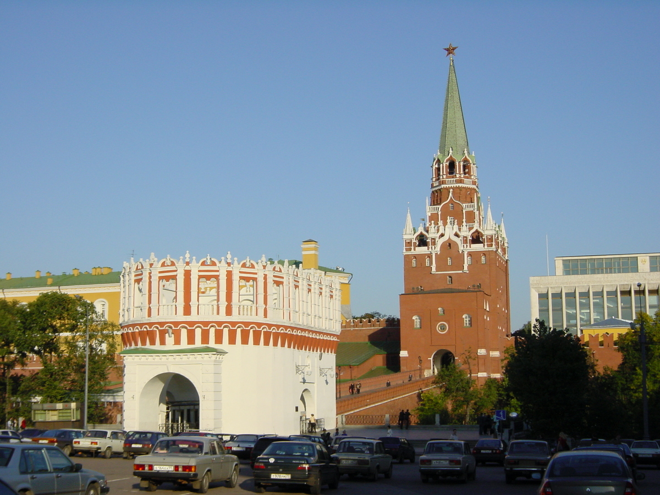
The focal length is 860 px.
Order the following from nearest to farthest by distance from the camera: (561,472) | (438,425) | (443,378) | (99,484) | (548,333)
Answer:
(561,472) < (99,484) < (548,333) < (438,425) < (443,378)

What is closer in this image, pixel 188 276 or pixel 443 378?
pixel 188 276

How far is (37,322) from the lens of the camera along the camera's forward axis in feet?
197

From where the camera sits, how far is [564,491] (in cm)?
1471

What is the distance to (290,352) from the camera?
51281 millimetres

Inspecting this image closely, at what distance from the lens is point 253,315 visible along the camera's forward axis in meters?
48.1

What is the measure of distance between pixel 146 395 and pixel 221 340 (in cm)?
506

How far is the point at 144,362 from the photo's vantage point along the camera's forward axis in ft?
154

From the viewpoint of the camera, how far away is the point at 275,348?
1950 inches

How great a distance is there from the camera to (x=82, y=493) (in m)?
17.4

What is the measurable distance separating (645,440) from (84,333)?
3894 centimetres

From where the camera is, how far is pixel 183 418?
5025 centimetres

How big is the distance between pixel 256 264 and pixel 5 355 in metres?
22.7

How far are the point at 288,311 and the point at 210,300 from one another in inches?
191

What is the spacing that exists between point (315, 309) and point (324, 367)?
456 cm

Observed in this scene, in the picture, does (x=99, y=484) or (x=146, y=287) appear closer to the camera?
(x=99, y=484)

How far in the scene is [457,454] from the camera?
89.8ft

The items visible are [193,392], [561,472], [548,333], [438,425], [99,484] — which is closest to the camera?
[561,472]

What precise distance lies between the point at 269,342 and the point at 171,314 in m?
5.87

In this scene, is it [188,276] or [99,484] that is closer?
[99,484]

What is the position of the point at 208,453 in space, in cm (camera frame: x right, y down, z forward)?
(-323, 549, 2286)

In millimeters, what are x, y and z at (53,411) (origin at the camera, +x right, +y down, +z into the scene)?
(-17094, 10134, 52938)

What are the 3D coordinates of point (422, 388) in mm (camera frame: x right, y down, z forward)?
(8520, 12996, 79312)
